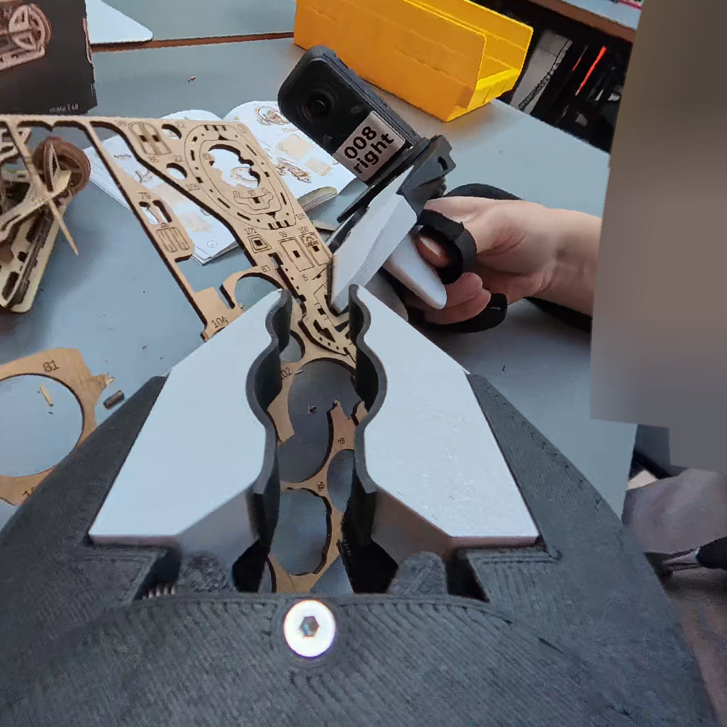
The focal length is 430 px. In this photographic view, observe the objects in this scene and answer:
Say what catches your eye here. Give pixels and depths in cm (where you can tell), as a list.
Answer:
- partly built wooden model [33, 218]
- open instruction booklet [293, 151]: 37.0 cm
- grey table [143, 306]: 22.6 cm
- yellow bin [409, 35]: 50.5 cm

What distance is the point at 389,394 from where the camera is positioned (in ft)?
0.299

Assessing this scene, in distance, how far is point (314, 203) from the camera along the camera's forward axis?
336mm

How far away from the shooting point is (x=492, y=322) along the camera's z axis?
276mm

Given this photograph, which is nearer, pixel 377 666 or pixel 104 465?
pixel 377 666

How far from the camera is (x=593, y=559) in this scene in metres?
0.066

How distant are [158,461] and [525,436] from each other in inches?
2.63

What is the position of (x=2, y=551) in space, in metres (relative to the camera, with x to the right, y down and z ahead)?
(-0.052, 0.027, 0.060)

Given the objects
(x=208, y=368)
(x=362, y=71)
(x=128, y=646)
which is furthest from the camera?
(x=362, y=71)

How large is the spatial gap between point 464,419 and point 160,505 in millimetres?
57

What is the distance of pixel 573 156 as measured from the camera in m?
0.614

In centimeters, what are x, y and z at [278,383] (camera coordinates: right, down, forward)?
(-2.2, 0.4, 10.9)

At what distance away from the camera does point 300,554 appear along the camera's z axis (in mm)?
179

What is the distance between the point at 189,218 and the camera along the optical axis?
0.904 ft

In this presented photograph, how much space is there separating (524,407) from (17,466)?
25.9 centimetres

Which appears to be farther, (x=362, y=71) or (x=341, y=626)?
(x=362, y=71)

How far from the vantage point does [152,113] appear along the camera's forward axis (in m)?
0.353

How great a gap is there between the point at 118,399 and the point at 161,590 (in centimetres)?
15.0
